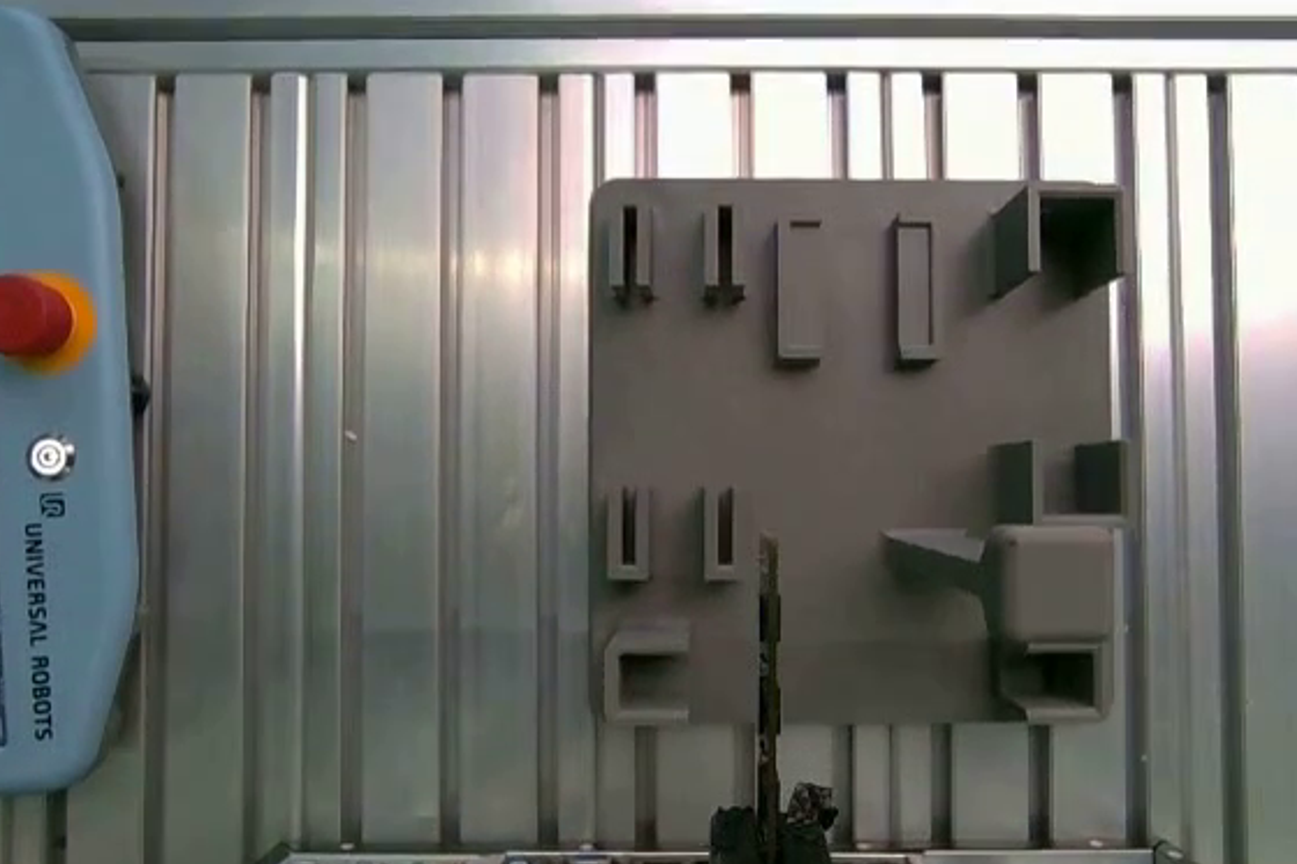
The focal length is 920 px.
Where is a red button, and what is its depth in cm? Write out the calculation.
Pixel: (22, 316)
Edges: (14, 355), (28, 275)
Size in the image = sqrt((28 - 14)**2 + (355 - 275)**2) = 81 px
Real size ~ 2.8 cm
Depth = focal length * real size / size in the image = 920 * 2.8 / 81 = 31.8 cm
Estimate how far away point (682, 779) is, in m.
0.36
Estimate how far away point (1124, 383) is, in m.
0.37
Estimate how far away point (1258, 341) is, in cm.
37.3
